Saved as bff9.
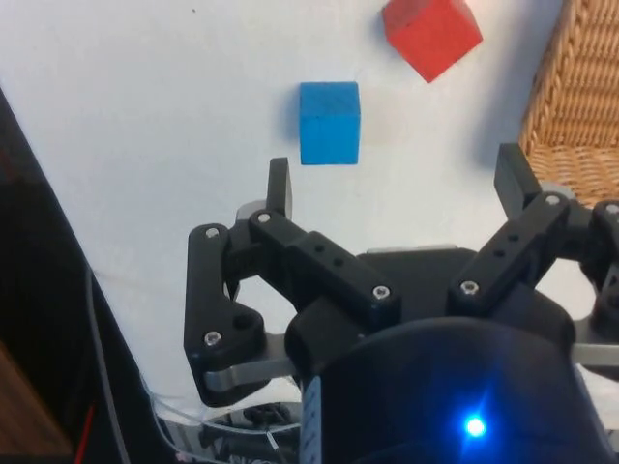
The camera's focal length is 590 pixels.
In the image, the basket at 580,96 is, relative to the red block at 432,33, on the right.
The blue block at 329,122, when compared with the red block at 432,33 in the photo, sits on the left.
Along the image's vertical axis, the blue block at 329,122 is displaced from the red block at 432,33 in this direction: down.
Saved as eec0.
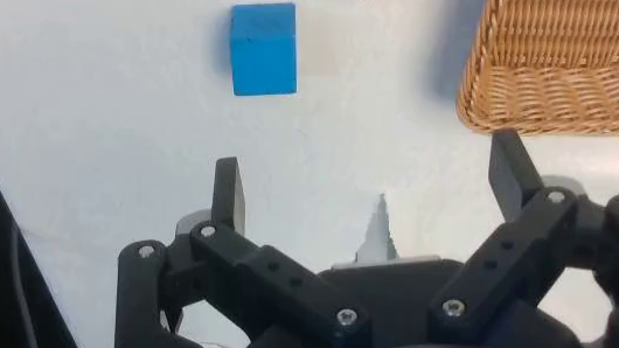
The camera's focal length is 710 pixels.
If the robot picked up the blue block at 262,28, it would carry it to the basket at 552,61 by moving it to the right in the frame.
